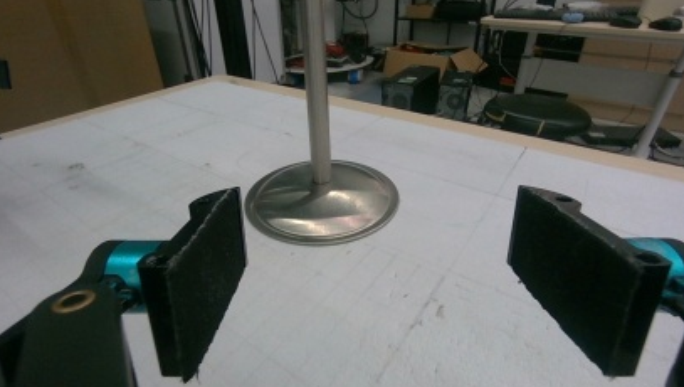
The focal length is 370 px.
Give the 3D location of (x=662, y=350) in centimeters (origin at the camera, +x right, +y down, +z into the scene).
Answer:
(18.7, 9.2, 21.3)

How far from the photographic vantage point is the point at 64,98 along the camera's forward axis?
161.4cm

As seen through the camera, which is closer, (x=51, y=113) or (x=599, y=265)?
(x=599, y=265)

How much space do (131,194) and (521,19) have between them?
1569mm

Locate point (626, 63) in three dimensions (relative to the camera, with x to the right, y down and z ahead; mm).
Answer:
(1470, -675, 1888)

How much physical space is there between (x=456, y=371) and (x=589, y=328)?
15.0 cm

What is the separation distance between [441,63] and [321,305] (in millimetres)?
2643

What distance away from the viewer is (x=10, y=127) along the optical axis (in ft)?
4.962

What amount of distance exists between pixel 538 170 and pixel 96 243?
1.429ft

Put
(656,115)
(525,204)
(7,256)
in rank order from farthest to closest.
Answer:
1. (656,115)
2. (7,256)
3. (525,204)

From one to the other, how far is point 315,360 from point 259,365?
0.032 meters

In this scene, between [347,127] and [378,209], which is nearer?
[378,209]

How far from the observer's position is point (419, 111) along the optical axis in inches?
73.69

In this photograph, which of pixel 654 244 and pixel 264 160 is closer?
pixel 654 244

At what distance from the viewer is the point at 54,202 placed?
360mm

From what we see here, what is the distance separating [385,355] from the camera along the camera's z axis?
21.3 centimetres

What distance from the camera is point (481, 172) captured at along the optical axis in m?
0.397

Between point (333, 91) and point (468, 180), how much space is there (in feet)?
8.619

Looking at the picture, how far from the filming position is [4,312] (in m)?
0.244

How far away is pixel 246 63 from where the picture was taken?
5.042ft

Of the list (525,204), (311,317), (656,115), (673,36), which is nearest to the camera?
(525,204)

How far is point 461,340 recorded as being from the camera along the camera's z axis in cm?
22.1

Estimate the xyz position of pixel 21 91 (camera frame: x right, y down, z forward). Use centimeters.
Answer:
(-133.2, -42.2, 149.6)
